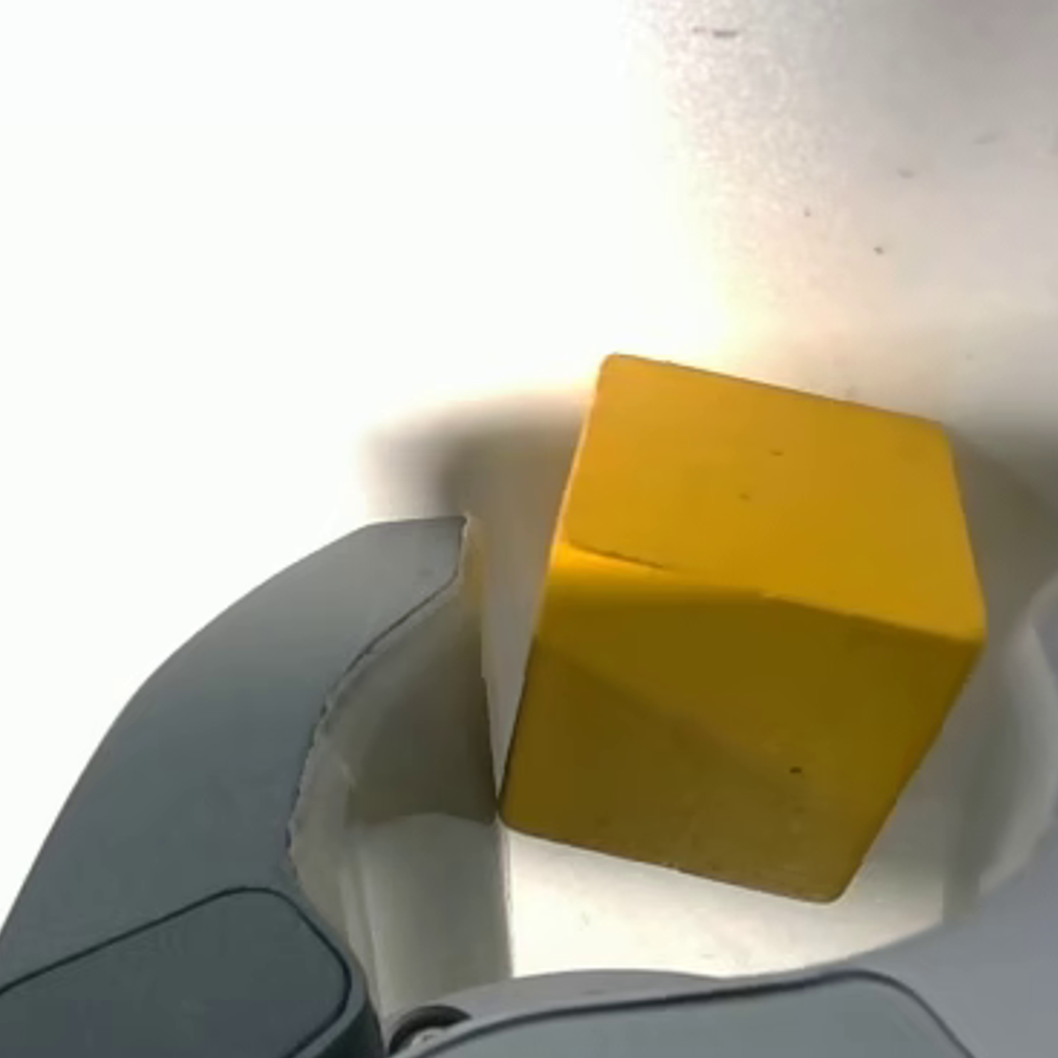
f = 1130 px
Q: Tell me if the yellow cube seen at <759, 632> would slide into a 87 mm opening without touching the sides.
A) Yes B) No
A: A
